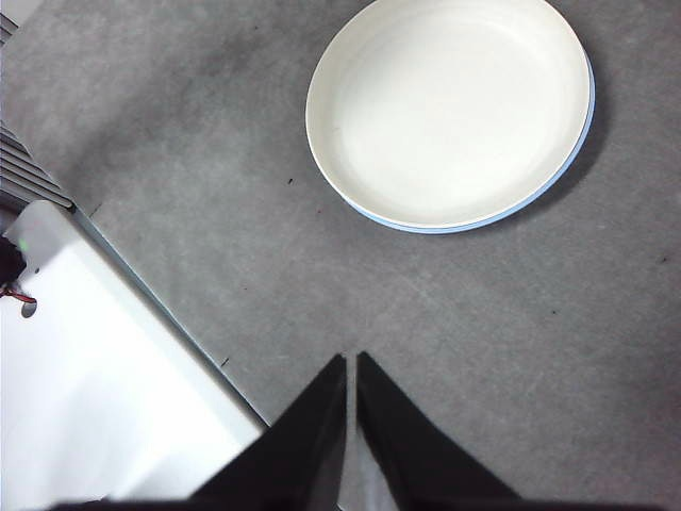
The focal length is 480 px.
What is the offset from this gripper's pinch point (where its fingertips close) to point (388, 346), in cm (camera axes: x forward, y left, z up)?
(21.4, -2.7, -3.6)

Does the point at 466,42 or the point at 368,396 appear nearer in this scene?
the point at 368,396

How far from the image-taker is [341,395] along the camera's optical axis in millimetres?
100

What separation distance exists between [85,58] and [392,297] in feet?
1.530

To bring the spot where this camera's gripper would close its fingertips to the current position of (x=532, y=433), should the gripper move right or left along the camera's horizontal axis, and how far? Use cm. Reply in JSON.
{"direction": "right", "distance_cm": 11.0}

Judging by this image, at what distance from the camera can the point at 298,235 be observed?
1.279ft

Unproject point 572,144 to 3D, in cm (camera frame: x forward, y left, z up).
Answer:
(31.1, -14.4, 7.1)

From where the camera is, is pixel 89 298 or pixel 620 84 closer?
pixel 620 84

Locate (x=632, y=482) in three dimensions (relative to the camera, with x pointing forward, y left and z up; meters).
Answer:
(0.269, -0.159, -0.128)

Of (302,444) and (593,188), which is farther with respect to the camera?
(593,188)

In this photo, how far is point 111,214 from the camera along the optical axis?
463mm

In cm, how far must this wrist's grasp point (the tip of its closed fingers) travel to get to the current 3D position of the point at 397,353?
21.7

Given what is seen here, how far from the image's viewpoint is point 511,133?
0.349m

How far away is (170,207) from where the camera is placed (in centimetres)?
44.2

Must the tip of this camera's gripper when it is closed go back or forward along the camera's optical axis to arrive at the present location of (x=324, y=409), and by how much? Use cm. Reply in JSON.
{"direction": "back", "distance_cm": 3.2}

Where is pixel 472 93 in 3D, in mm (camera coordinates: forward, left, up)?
(371, -96, 124)

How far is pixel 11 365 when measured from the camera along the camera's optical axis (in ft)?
1.450

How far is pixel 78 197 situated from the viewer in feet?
1.591

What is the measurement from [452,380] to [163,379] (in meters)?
0.227

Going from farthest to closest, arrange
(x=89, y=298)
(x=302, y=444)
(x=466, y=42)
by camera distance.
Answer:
(x=89, y=298) > (x=466, y=42) > (x=302, y=444)

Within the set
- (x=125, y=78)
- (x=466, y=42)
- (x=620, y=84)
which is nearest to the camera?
(x=620, y=84)

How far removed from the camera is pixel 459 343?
1.056 feet

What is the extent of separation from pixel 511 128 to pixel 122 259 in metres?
0.356

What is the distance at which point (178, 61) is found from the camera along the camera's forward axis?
1.634 ft

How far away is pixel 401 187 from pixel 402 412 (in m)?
0.288

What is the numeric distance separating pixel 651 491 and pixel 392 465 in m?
0.267

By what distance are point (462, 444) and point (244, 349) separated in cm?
17.4
